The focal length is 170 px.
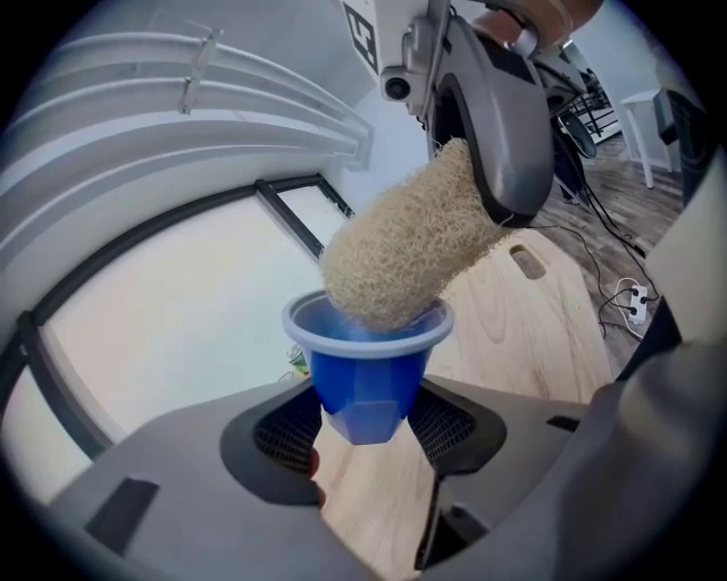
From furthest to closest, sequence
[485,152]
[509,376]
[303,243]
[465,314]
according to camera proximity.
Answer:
1. [303,243]
2. [465,314]
3. [509,376]
4. [485,152]

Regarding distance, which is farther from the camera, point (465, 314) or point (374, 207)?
point (465, 314)

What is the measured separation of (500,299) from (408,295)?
25.3 centimetres

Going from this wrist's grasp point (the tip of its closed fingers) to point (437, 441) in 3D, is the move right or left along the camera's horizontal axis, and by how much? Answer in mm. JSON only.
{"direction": "right", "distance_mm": 26}

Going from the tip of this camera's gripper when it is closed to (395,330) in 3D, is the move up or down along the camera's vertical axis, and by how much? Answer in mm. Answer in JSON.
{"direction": "up", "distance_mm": 33}

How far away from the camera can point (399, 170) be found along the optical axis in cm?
234.8

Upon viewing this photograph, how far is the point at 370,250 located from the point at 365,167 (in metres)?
3.124

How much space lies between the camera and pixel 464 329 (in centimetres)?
23.5

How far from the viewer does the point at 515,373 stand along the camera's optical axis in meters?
0.137

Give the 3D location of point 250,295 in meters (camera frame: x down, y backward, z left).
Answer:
(0.015, -0.874, 0.636)

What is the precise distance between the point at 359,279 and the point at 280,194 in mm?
1644

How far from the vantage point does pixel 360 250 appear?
0.062m

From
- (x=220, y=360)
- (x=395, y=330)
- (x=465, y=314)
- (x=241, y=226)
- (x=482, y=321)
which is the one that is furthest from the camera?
(x=241, y=226)

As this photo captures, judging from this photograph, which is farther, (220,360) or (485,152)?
(220,360)

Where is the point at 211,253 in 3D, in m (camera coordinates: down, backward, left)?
(-0.225, -0.778, 0.856)

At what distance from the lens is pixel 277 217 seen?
1199 mm

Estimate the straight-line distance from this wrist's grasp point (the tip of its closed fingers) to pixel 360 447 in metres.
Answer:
0.177

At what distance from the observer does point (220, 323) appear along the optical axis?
2.305ft

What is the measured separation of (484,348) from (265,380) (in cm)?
93.4

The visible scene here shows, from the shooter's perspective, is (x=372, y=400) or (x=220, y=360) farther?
(x=220, y=360)

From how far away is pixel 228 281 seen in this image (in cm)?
80.7

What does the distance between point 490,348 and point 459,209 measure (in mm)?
207

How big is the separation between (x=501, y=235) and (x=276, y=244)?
131.8cm

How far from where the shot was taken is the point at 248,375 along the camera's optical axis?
70.0cm

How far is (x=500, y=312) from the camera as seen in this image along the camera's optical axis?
0.206 meters

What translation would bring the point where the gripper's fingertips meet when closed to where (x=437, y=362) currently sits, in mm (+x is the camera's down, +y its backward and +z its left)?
(47, -115, -100)

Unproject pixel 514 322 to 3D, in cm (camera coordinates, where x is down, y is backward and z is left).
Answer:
(3.9, -17.9, -19.7)
